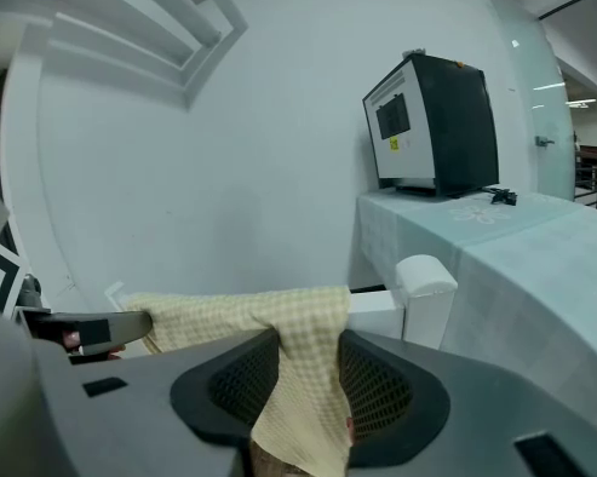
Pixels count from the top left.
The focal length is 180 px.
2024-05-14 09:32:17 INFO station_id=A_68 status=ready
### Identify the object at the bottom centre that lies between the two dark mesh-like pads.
It is a pale yellow and white checked cloth.

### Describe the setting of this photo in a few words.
An indoor room with white walls.

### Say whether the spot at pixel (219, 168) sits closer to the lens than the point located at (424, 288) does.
No

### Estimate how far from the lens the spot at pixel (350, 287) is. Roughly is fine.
I'd estimate 49 in.

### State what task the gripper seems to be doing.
The gripper seems to be handling a piece of fabric that hangs over a white bar or rack.

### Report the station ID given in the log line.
The station ID is A_68.

